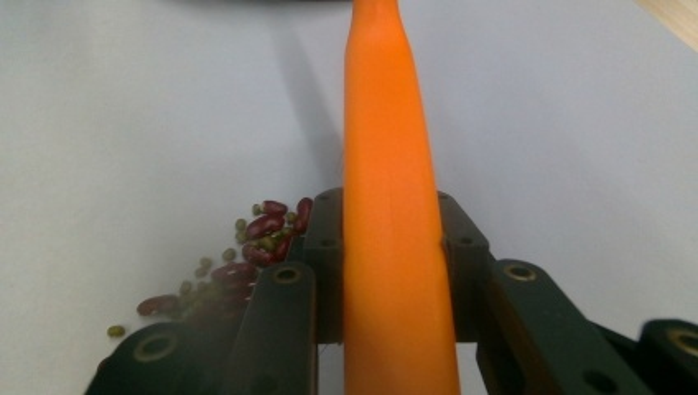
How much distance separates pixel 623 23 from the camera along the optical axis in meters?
0.246

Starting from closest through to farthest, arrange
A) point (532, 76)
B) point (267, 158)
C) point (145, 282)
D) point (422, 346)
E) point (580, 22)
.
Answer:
point (422, 346) → point (145, 282) → point (267, 158) → point (532, 76) → point (580, 22)

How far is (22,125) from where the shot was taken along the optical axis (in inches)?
6.91

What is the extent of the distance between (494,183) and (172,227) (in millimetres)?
147

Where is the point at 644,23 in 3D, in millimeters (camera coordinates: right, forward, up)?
(205, 247, 120)

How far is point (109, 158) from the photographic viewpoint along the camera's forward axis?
0.167 meters

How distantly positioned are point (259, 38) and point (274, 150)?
89 mm

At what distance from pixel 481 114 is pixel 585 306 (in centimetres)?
10.5

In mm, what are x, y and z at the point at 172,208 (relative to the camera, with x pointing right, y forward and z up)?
(-77, 155, -5)

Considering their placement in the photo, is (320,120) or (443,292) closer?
(443,292)

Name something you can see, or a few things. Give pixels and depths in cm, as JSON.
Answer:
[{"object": "brush handle", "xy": [387, 204], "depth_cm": 8.5}]

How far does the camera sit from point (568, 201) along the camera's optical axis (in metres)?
0.167

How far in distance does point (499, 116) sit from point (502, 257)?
8.4 cm

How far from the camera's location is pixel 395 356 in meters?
0.067

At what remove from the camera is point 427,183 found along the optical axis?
0.291ft

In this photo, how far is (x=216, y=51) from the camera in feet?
0.692

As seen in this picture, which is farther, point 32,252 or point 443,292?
point 32,252

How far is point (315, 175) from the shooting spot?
0.168 metres
